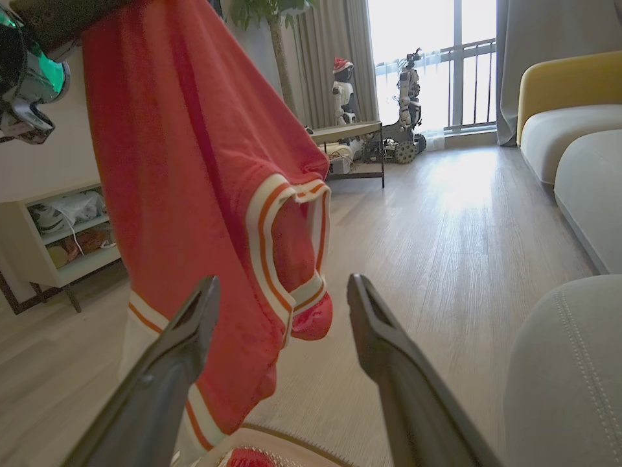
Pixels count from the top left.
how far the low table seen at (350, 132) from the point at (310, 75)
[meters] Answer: Roughly 1.717 meters
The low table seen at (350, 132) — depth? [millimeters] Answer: Roughly 2171 millimeters
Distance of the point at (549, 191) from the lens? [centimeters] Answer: Roughly 164.8 centimeters
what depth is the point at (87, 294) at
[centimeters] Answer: Roughly 141.8 centimeters
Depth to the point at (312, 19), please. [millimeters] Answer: Roughly 3358 millimeters
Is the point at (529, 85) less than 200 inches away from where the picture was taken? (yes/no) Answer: Yes
